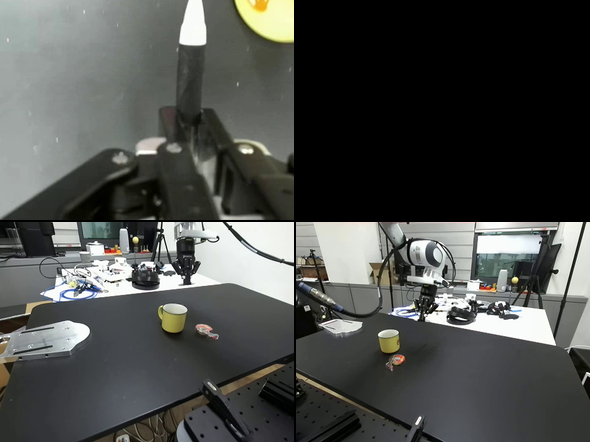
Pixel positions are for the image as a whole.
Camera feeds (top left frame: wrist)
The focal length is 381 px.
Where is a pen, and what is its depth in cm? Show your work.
Position in the image: (191, 73)
Edge pixels: (178, 59), (204, 61)
Span in the image = √((204 - 178)² + (61 - 59)²) = 26 px
True span ≈ 1.1 cm
Distance from the camera = focal length · true span / span in the image = 381 · 1.1 / 26 = 16.1 cm
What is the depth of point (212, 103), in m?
0.31
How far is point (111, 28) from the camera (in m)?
0.31
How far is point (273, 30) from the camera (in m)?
0.29
